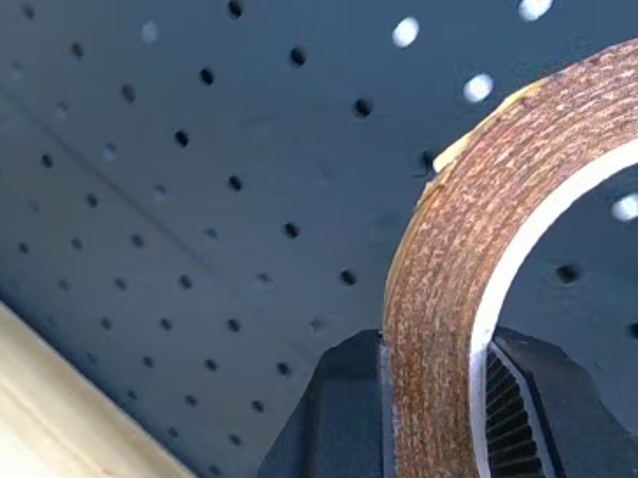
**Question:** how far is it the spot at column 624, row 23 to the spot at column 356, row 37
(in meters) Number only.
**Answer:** 0.063

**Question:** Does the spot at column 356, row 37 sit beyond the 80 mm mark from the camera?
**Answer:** Yes.

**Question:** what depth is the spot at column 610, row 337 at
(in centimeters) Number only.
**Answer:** 16.1

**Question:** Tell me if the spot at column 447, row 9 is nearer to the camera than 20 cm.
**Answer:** Yes.

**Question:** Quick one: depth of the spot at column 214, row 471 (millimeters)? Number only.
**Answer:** 287

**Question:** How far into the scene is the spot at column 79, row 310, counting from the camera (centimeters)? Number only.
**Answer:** 28.6

